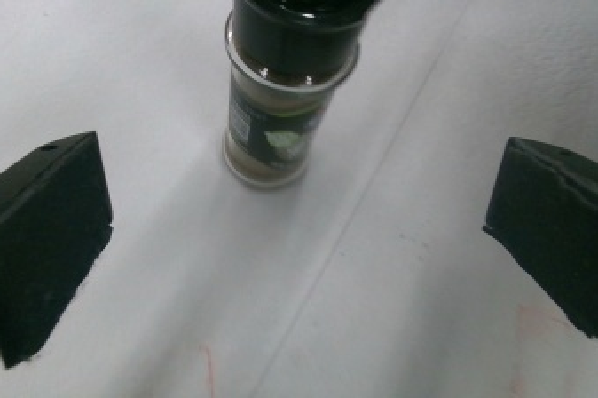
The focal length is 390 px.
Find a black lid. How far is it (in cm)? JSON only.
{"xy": [299, 9], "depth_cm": 9.3}
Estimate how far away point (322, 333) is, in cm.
15.8
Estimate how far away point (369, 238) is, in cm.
17.8
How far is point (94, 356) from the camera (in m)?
0.144
